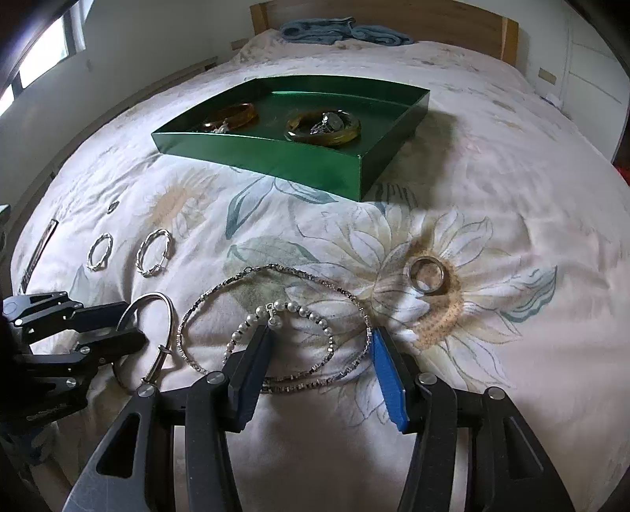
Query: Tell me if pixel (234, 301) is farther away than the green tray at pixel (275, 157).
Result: no
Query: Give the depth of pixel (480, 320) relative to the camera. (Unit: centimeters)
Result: Pixel (480, 320) sits 9.6 centimeters from the camera.
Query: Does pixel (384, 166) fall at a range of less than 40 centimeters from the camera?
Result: yes
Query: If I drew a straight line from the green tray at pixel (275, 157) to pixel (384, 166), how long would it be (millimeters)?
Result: Between the green tray at pixel (275, 157) and pixel (384, 166), the distance is 80 millimeters.
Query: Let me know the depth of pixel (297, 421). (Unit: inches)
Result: The distance between the lens and pixel (297, 421) is 3.3 inches.
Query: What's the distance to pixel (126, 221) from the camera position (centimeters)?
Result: From the viewpoint of this photo, pixel (126, 221) is 17.2 centimeters away.
